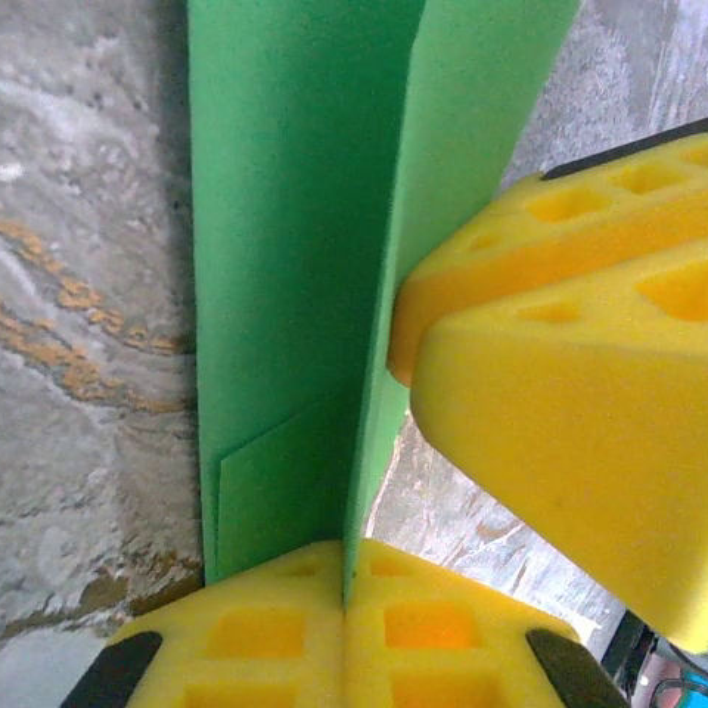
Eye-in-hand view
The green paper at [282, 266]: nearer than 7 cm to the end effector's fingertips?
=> Yes.
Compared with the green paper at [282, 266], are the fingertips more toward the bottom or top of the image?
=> Bottom.
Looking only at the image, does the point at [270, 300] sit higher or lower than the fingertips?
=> Higher.
